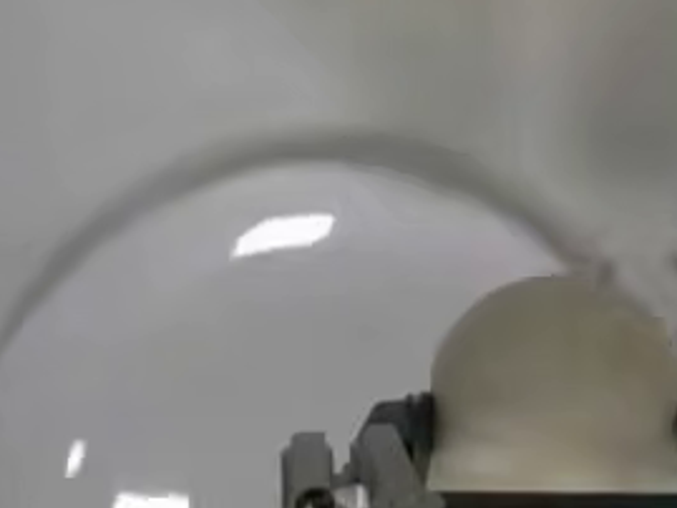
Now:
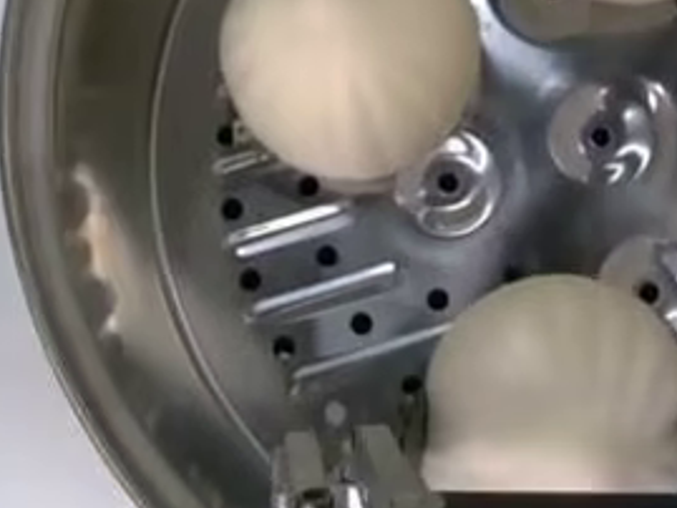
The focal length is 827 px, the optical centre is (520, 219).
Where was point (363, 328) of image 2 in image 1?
out of view
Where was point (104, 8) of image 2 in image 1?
out of view
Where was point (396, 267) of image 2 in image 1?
out of view
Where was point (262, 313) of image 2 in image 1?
out of view
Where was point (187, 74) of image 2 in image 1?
out of view
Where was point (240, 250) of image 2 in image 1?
out of view
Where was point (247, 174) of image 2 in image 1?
out of view
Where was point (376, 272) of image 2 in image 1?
out of view
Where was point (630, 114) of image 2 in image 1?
out of view
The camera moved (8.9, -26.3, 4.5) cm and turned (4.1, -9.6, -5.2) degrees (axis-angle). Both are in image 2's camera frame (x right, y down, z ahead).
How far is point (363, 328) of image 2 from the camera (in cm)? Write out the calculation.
Same point in image 1: out of view, so can't triangulate
Depth by eye ~ 26.0 cm
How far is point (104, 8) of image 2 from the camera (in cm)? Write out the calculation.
Same point in image 1: out of view, so can't triangulate
Depth by eye ~ 21.9 cm
